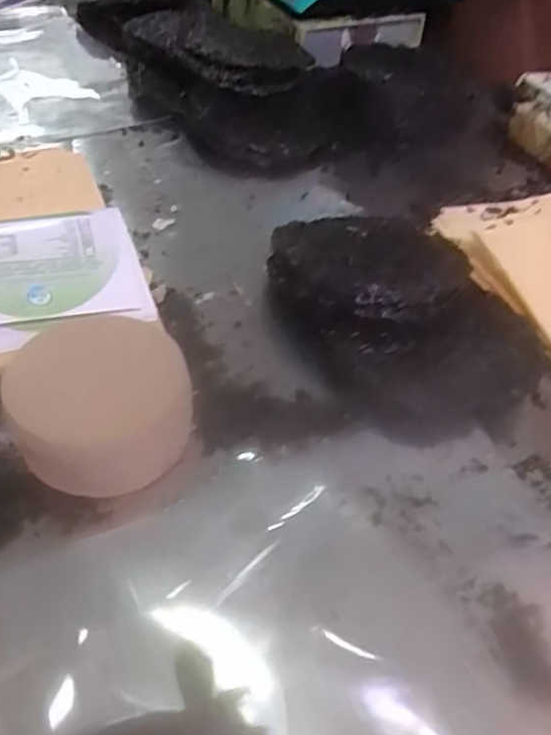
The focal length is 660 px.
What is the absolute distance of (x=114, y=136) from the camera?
0.908 meters

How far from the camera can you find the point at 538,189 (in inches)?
35.29

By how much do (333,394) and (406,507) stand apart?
123 mm

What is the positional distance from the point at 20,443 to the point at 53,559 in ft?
0.339

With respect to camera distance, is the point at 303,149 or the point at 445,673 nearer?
the point at 445,673

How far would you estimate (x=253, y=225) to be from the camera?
787 mm

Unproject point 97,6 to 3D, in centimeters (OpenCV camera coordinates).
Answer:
(-32.9, -66.9, 118.4)

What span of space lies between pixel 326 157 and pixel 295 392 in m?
0.423

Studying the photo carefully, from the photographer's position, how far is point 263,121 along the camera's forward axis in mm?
872

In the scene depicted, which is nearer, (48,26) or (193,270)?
(193,270)

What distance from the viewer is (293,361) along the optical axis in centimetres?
63.0

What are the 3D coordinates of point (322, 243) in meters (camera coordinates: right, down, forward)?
(0.050, -0.133, 0.704)

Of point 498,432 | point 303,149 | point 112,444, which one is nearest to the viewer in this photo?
point 112,444

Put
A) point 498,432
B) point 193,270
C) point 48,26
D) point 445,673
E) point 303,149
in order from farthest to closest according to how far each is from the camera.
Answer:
point 48,26 > point 303,149 > point 193,270 > point 498,432 > point 445,673

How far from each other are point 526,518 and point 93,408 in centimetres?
36.2

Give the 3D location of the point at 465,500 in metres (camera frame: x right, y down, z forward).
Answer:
(0.153, 0.107, 0.542)

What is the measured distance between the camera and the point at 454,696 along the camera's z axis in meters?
0.434

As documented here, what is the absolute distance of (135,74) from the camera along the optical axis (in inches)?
39.27

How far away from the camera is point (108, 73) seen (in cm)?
110.8

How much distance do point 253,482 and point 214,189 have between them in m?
0.438

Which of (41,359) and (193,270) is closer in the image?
(41,359)

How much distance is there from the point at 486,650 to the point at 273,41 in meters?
0.913

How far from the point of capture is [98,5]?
3.863ft
